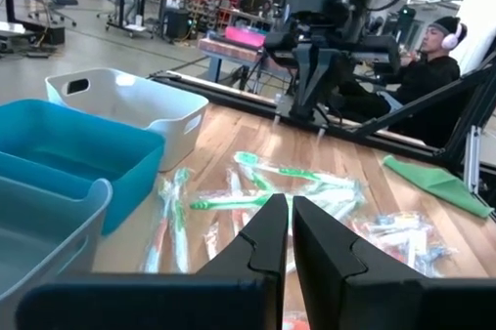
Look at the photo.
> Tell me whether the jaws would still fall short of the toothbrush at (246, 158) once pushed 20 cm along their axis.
Yep.
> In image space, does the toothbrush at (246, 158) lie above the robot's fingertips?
Yep.
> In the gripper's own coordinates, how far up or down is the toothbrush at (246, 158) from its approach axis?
Down 12.9 cm.
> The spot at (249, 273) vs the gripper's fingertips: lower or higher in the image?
Lower.
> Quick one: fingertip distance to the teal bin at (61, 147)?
41.4 cm.
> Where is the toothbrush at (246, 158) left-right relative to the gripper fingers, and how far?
Left 3.6 cm.
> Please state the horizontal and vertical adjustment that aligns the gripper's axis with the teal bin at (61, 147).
Left 27.5 cm; down 7.2 cm.
